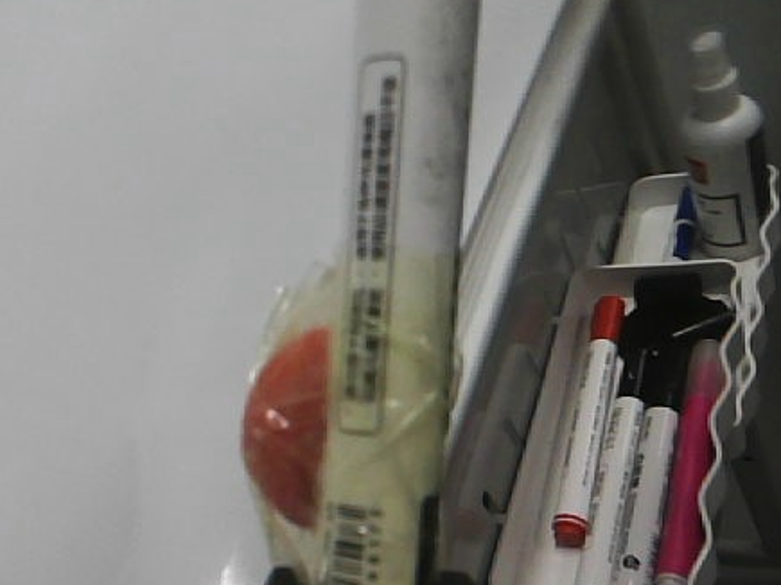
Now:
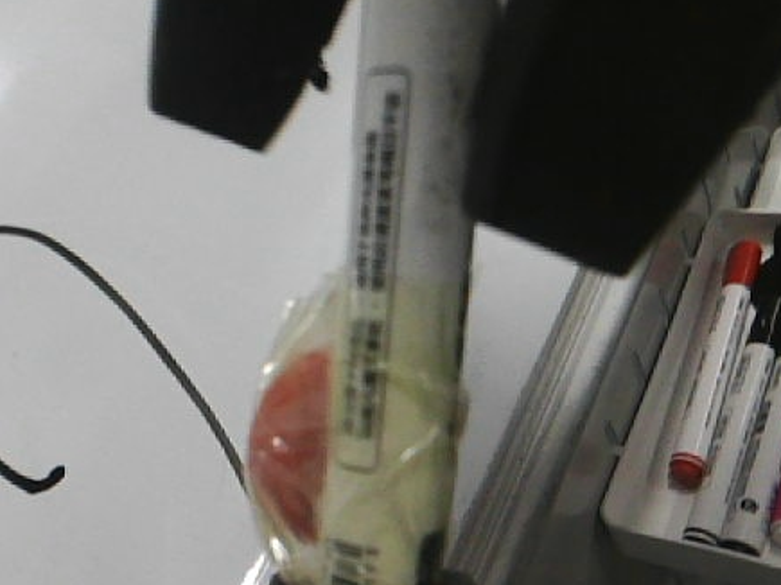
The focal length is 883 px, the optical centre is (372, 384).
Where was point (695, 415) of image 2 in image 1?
[573, 473]
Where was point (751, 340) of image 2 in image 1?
[620, 393]
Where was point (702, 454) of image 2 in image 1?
[583, 514]
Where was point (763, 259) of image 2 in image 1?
[627, 312]
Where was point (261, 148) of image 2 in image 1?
moved
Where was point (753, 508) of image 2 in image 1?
[635, 565]
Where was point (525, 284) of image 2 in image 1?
hidden
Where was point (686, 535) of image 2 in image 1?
out of view
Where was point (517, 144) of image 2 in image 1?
moved
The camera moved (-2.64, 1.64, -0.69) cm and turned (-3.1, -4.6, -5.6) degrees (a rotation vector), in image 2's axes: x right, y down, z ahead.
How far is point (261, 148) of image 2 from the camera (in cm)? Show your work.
In image 1: it moved, so can't triangulate
Estimated depth ≈ 12.0 cm
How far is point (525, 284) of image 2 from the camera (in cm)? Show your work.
In image 1: hidden, so can't triangulate
Estimated depth ≈ 26.6 cm
